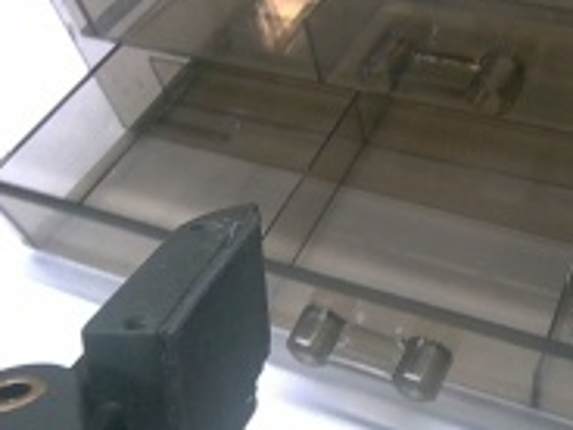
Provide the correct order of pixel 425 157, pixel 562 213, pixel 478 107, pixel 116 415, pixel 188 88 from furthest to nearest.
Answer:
pixel 188 88, pixel 425 157, pixel 562 213, pixel 478 107, pixel 116 415

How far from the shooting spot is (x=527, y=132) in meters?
0.189

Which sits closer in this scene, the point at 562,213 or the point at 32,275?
the point at 562,213

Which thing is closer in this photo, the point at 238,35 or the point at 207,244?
the point at 207,244

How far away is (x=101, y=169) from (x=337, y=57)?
0.094 m

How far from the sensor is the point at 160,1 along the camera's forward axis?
18.1 cm

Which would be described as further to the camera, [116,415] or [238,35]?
[238,35]

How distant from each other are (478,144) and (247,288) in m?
0.120

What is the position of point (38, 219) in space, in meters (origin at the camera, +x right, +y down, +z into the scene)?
(-0.061, 0.002, 0.187)

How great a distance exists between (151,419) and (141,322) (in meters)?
0.010

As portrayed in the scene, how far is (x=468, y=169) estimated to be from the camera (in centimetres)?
19.0

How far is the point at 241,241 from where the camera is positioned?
0.304 feet

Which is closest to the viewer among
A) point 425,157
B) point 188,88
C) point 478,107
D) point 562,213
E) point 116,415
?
point 116,415

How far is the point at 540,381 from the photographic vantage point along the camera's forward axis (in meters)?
0.128

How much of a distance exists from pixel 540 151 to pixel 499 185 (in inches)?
0.63

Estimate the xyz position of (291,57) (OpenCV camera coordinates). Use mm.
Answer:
(2, -38, 170)

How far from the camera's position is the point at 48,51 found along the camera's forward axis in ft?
0.931

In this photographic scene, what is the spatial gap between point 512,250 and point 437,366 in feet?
0.168

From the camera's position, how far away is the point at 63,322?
7.60 inches

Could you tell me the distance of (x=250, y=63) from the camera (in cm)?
17.9

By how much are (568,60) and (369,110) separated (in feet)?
0.268

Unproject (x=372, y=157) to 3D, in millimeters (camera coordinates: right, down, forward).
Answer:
(26, -17, 203)

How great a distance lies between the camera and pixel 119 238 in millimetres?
172
